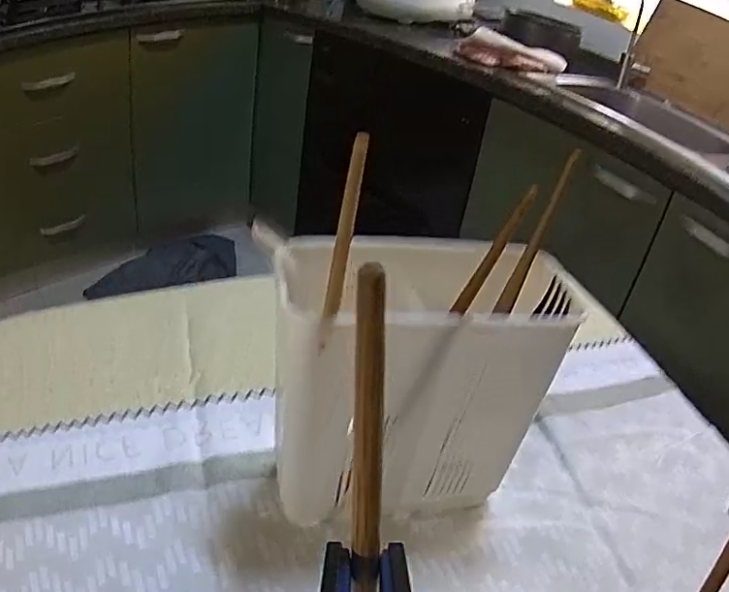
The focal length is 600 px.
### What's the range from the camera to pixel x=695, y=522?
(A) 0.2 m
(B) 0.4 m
(B) 0.4 m

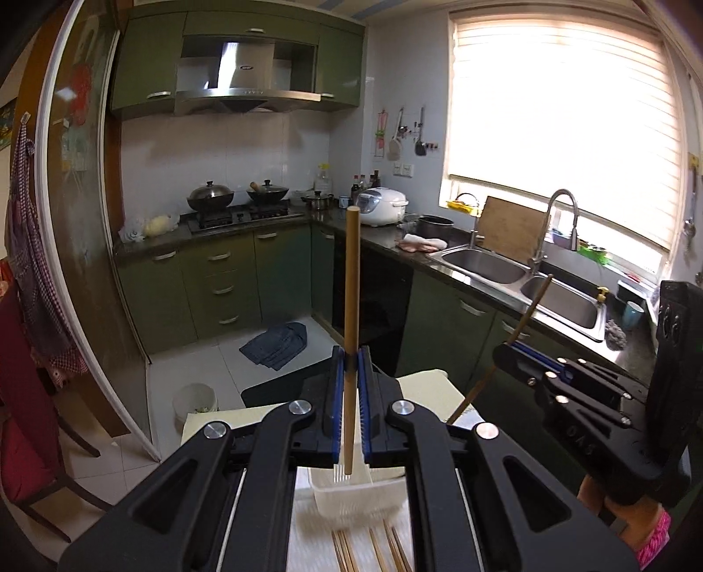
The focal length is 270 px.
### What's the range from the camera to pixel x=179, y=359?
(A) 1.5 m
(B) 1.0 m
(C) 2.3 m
(A) 1.5 m

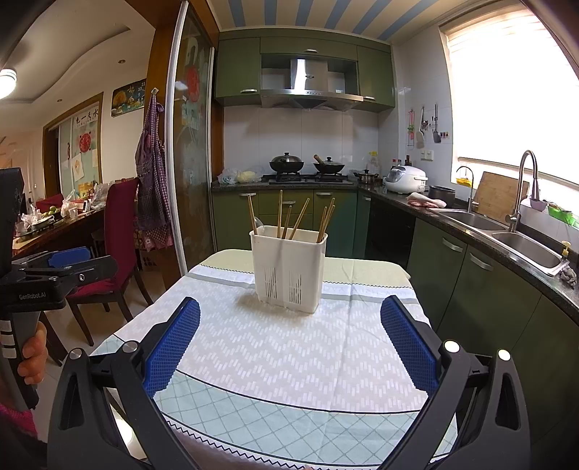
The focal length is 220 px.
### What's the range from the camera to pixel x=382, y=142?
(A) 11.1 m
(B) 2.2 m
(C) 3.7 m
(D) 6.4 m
(B) 2.2 m

